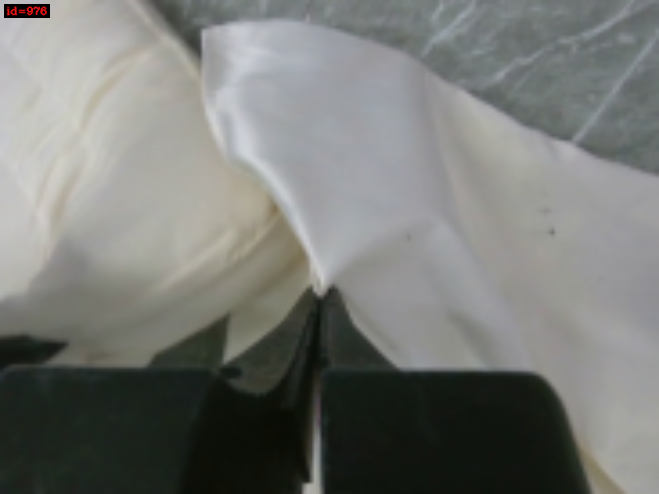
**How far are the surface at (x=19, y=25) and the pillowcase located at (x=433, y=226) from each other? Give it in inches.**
13.6 inches

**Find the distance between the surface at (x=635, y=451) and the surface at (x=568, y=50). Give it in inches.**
9.0 inches

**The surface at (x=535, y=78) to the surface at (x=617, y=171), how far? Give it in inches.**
2.8 inches

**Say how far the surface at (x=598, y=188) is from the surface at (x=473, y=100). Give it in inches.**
3.5 inches

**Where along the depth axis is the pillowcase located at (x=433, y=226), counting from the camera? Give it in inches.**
8.5 inches

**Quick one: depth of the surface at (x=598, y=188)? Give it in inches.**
9.1 inches

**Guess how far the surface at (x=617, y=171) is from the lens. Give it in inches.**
9.0 inches

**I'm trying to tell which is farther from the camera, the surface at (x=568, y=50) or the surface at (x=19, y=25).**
The surface at (x=19, y=25)

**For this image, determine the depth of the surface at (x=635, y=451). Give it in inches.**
8.6 inches

